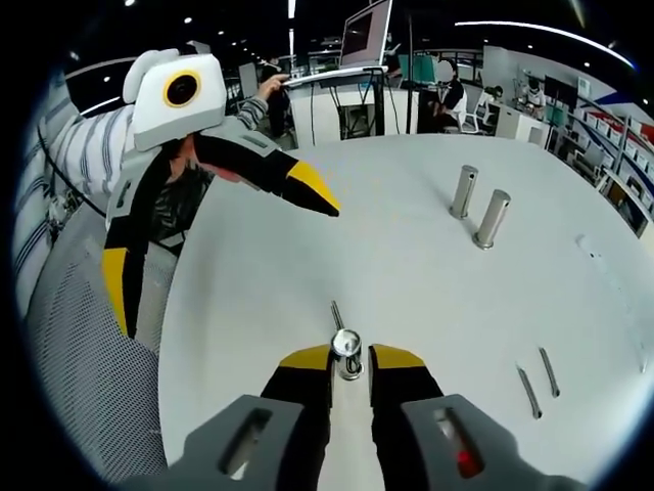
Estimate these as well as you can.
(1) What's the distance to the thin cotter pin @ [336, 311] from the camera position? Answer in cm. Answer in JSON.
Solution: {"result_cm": 16.9}
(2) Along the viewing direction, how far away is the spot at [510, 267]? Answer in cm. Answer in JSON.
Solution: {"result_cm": 17.9}
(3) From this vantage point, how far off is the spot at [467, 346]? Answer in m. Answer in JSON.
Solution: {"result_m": 0.135}
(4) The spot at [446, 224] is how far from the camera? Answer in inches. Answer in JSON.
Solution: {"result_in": 9.1}
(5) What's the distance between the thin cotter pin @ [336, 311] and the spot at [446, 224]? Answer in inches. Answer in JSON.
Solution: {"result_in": 6.4}
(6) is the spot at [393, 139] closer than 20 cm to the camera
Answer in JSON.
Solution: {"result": false}
